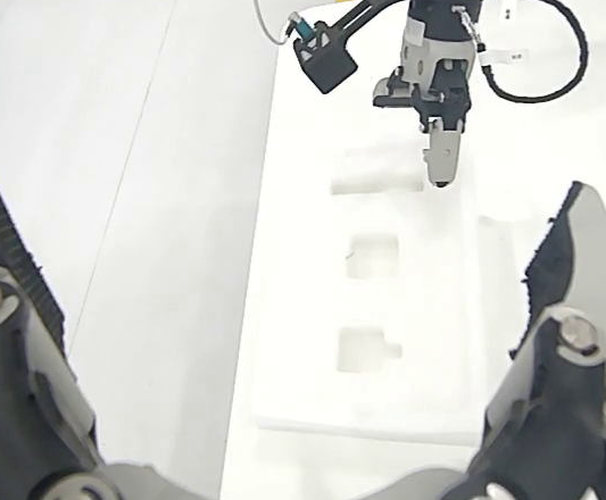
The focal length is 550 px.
### Check whether the distance from the camera to pixel <63, 9> is below 1m. Answer yes or no.
no

### Which has the larger distance to the camera, pixel <3, 372> or pixel <210, 98>?
pixel <210, 98>

### At what distance from the camera does pixel <25, 386> appear in m? Leave out the unit.
0.08

### What's the distance between pixel <210, 98> and pixel <3, 372> in m? Leave out the unit.
1.61

### whats closer to the camera pixel <166, 28> or pixel <300, 277>
pixel <300, 277>

### what is distance of pixel <27, 100> to the camera
I need it in m. Leave out the unit.
1.81

### how far apart pixel <27, 100> and pixel <25, 386>
I need it in m. Leave out the unit.
2.04

